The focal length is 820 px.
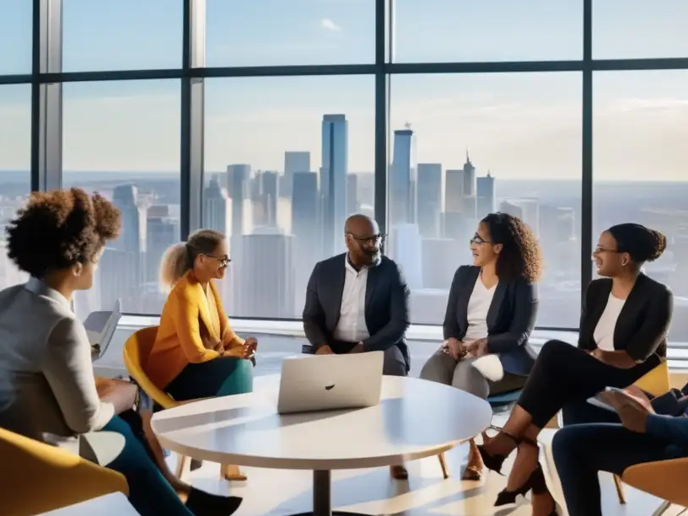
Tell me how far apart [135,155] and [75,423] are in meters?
3.76

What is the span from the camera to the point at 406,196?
18.7 feet

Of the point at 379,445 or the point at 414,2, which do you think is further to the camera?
the point at 414,2

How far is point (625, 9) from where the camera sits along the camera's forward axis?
5272 millimetres

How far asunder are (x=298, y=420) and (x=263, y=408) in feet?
0.76

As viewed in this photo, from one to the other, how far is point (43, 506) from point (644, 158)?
4259mm

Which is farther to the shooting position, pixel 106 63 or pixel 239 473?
pixel 106 63

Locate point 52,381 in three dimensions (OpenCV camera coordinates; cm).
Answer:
(-91, 39, 260)

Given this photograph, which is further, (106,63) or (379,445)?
(106,63)

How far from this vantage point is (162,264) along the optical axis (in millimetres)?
4238

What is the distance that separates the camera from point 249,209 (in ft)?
19.6

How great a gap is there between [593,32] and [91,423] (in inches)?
162

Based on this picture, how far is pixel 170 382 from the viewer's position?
3948mm

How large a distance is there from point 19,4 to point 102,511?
4.16 meters

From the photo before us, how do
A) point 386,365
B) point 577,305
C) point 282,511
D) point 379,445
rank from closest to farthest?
point 379,445, point 282,511, point 386,365, point 577,305

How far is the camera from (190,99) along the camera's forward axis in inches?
233

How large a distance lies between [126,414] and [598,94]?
364 centimetres

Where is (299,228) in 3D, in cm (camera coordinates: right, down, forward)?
(-32, -22, 591)

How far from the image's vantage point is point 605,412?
3.51 m

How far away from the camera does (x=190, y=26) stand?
19.1 ft

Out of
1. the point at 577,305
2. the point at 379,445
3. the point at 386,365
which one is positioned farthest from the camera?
the point at 577,305

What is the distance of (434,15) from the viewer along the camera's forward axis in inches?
218

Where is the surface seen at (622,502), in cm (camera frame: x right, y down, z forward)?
(131, 115, 385)
